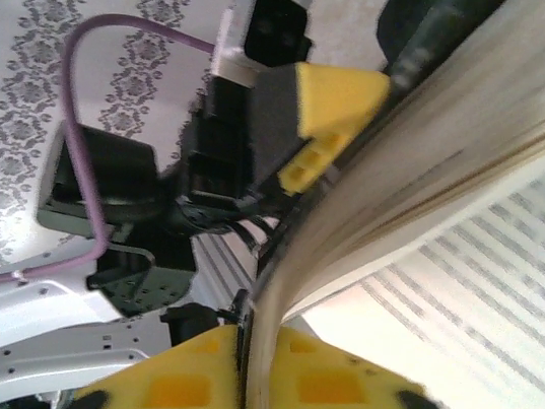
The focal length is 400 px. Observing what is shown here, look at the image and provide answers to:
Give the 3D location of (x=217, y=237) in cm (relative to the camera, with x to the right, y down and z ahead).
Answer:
(-9.9, 6.0, 71.8)

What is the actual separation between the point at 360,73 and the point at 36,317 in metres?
0.296

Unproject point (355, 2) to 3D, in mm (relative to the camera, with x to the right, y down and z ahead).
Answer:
(113, -276, 543)

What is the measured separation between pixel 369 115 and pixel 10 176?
61.8cm

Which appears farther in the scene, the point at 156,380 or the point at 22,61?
the point at 22,61

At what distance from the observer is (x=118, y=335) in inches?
16.58

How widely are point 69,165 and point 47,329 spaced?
0.165 meters

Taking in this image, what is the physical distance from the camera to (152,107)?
0.643 meters

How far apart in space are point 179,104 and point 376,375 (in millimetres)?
648

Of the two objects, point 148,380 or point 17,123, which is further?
point 17,123

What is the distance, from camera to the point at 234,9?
23.9 centimetres

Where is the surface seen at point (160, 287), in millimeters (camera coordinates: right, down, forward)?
(-86, 64, 302)

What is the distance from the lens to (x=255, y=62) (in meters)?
0.228

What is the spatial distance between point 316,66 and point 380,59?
0.361m

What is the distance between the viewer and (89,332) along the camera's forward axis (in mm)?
410

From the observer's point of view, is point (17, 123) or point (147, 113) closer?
point (17, 123)

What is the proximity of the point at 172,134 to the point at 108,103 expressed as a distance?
117mm

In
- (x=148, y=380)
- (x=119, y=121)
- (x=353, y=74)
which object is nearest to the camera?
(x=148, y=380)

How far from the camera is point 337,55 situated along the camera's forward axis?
552 millimetres

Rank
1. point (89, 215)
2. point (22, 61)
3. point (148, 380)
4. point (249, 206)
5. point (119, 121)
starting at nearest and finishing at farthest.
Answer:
1. point (148, 380)
2. point (249, 206)
3. point (89, 215)
4. point (22, 61)
5. point (119, 121)

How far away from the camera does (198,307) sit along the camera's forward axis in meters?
0.487

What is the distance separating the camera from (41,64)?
542mm

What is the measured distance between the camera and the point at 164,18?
23.24 inches
